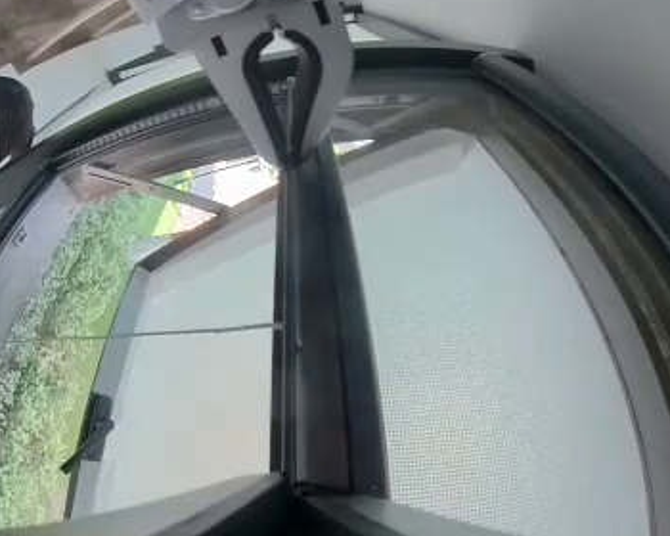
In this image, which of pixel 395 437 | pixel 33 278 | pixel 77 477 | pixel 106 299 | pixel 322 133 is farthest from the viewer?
pixel 106 299

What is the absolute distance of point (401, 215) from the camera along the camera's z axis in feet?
1.387

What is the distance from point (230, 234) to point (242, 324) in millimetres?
232

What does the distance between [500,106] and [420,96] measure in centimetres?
12.7

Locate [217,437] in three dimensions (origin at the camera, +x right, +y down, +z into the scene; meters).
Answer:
(-0.146, 0.211, 0.301)

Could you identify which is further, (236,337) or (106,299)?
(106,299)

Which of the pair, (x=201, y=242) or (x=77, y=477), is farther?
(x=201, y=242)

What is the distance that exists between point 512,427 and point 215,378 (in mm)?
361

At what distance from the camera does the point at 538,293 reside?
0.282 m

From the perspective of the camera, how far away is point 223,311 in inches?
17.36

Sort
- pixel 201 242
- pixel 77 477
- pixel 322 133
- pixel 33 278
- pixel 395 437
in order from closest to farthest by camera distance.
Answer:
pixel 322 133 → pixel 395 437 → pixel 77 477 → pixel 33 278 → pixel 201 242

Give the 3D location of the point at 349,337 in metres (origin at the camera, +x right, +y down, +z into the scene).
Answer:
(0.007, 0.029, 0.121)

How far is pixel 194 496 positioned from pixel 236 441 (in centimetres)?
27.4

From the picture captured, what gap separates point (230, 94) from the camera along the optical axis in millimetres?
175

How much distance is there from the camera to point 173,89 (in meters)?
0.405

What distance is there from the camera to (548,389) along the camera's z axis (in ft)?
0.734

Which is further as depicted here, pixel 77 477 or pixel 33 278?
pixel 33 278

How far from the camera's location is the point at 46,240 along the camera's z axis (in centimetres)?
38.8

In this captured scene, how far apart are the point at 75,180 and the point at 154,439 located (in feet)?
1.724

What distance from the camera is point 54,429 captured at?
7.117 ft

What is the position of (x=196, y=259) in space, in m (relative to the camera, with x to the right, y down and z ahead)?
(-0.290, -0.026, 0.571)

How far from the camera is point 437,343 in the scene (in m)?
0.289

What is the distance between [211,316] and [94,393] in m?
0.294
